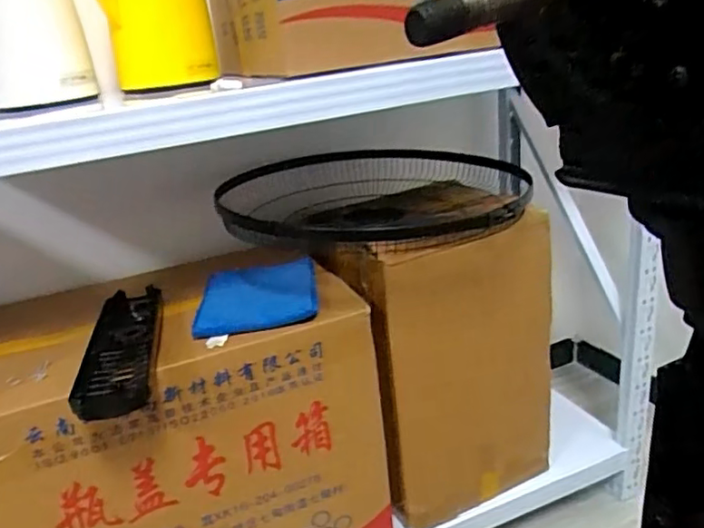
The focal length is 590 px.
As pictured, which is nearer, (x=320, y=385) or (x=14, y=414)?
(x=14, y=414)

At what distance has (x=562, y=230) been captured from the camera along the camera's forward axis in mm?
1581

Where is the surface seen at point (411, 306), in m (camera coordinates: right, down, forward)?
(0.091, 0.065, 0.923)

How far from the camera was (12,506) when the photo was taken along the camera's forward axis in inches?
29.39

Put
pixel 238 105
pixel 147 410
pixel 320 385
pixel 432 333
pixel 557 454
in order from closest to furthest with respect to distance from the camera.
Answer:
pixel 238 105 → pixel 147 410 → pixel 320 385 → pixel 432 333 → pixel 557 454

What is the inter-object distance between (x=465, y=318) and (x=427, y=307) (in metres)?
0.066

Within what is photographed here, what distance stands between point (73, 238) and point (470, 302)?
0.719 meters

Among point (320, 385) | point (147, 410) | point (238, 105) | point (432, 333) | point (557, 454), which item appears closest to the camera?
point (238, 105)

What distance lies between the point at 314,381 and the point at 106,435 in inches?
11.28

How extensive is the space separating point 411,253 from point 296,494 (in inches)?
16.06

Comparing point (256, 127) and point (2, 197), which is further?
point (2, 197)

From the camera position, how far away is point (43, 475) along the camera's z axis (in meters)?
0.740

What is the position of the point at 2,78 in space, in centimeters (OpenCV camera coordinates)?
(-61.6, -32.7, 101.5)

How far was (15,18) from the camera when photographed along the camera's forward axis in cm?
93.7

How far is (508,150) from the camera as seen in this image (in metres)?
1.377

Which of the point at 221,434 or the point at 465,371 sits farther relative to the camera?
the point at 465,371

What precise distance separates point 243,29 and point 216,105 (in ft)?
0.703

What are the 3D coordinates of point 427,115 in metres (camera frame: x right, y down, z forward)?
(0.150, -0.295, 1.189)

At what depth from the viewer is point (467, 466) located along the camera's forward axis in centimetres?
106.0

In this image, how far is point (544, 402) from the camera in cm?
106.3

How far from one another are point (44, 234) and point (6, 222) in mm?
64

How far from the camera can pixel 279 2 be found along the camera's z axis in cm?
72.1

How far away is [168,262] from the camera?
3.700ft
